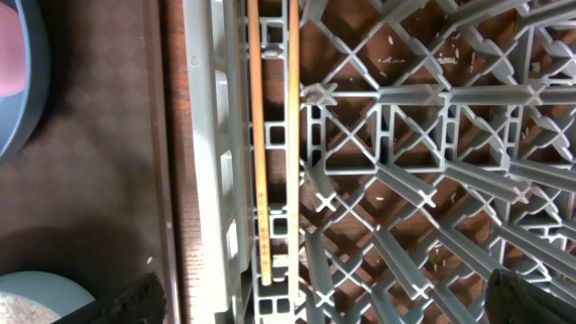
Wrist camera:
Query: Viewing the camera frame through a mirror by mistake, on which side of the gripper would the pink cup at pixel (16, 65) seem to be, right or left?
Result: Right
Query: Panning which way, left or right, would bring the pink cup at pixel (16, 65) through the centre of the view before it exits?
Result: Left
